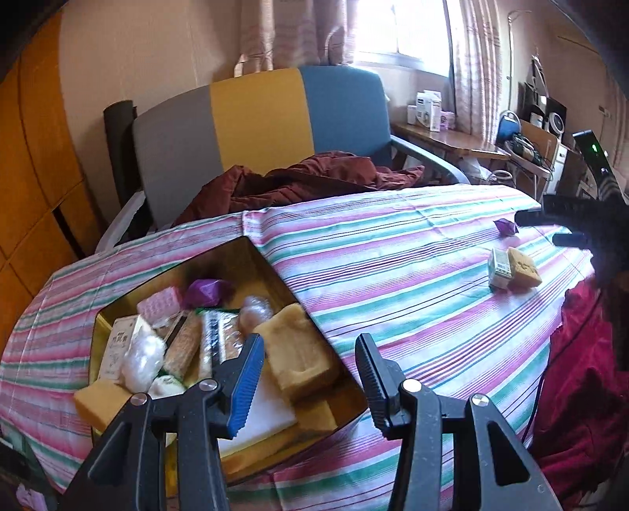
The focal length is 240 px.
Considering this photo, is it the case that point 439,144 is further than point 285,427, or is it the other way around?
point 439,144

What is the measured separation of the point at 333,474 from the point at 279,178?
629mm

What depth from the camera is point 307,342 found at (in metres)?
0.21

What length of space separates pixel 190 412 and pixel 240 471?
17.8 centimetres

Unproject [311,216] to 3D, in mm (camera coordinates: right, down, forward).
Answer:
(5, -113, 463)

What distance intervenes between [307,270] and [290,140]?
0.75m

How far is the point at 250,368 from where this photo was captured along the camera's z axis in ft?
0.30

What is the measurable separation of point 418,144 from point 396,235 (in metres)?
0.98

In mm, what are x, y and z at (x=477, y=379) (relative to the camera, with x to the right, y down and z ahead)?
(188, 118, 203)

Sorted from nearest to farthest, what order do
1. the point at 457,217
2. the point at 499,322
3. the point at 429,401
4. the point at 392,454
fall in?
the point at 429,401, the point at 392,454, the point at 499,322, the point at 457,217

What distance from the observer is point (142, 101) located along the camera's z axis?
758 mm

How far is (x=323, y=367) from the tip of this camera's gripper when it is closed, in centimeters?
7.7

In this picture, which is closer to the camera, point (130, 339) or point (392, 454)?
point (392, 454)

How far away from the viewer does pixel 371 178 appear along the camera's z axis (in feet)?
2.03

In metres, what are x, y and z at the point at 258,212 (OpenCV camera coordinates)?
(-0.107, -0.133, 0.498)

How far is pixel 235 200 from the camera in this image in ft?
1.93

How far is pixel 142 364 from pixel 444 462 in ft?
1.03

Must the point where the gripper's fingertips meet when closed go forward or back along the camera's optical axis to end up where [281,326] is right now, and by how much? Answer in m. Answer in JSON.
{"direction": "forward", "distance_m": 0.093}

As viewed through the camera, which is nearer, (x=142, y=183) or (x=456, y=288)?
(x=456, y=288)

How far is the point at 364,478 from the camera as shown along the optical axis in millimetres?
153

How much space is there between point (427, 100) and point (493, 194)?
32.50 inches

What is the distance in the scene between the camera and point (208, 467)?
4.1cm

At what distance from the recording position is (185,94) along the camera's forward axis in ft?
2.29

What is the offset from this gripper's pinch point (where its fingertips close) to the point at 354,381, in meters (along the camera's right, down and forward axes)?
(0.037, 0.052, 0.050)

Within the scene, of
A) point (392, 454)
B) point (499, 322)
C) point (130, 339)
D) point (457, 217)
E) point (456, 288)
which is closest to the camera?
point (392, 454)

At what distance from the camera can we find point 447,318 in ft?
0.89

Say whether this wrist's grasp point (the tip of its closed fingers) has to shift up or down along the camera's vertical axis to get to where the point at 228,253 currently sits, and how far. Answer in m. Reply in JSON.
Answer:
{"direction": "up", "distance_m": 0.065}
